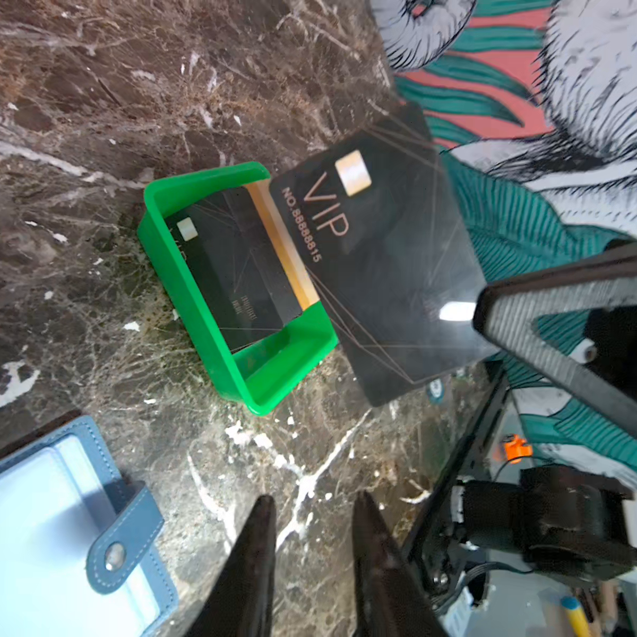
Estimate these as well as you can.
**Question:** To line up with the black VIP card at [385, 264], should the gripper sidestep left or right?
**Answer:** Right

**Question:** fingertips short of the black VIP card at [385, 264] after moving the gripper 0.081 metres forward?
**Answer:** No

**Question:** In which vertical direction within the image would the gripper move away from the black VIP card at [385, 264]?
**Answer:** Down

